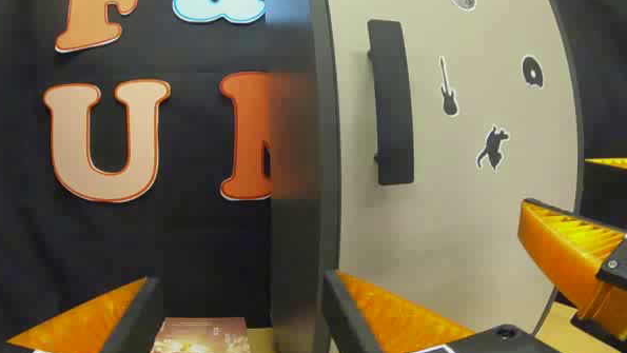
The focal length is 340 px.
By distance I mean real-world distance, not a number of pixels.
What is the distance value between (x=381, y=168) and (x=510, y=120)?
0.198m

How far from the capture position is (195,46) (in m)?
0.656

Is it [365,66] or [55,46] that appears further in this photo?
[55,46]

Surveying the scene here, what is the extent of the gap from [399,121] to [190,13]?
646 millimetres

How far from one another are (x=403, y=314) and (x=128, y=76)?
733mm

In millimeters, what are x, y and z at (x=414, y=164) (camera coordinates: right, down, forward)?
(97, -10, 311)

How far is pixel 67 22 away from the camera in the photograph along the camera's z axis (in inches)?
22.37

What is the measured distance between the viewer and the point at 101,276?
66.1 centimetres

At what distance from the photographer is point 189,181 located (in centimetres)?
67.3

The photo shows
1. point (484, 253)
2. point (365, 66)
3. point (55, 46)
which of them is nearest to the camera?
point (365, 66)

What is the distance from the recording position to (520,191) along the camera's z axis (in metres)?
0.357

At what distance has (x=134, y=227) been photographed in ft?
2.165

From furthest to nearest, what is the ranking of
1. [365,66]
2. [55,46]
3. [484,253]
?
[55,46]
[484,253]
[365,66]

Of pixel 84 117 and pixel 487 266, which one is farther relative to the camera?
pixel 84 117

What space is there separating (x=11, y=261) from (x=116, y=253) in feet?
1.077

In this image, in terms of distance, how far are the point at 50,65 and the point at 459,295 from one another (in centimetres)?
93.1

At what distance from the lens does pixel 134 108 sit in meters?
0.625

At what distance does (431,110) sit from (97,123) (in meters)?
0.660

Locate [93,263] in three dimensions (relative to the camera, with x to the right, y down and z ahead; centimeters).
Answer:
(-49.8, 26.0, 65.2)

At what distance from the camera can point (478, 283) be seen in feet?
1.176

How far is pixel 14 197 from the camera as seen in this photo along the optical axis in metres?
0.586

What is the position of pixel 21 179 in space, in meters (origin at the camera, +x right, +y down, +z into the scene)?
(-0.688, 0.041, 0.589)

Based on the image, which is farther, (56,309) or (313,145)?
(56,309)
